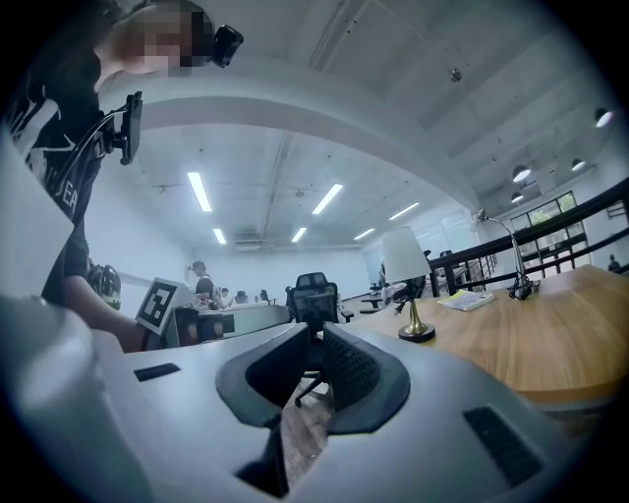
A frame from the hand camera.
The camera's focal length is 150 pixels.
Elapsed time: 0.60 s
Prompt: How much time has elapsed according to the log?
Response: The elapsed time is 0.60 s.

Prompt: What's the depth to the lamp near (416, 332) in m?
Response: 0.41

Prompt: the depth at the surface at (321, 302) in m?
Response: 1.53

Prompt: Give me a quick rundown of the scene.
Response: A fisheye view from a gripper in a bright, white-walled office with strip lights on the ceiling. A wooden desk on the right holds a white-shaded lamp and a desk light, and a black office chair sits beyond the gripper jaws. Someone with a blurred face stands close on the left, with a few more people in the background.

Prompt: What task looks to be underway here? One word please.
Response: Teleoperation

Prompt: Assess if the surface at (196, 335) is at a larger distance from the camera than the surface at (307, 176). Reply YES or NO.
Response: NO.

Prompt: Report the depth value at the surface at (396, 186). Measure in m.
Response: 4.34

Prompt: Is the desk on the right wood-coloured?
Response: Yes, it is.

